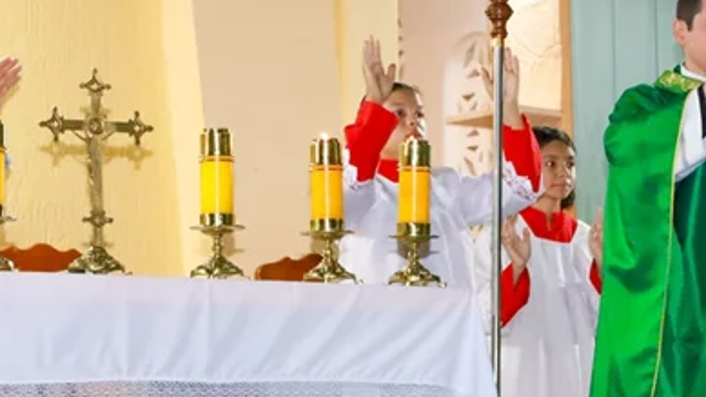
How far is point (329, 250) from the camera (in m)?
6.570
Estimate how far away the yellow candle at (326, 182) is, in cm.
659.4
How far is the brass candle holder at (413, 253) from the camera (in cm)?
667.2
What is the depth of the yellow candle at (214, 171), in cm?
642.2
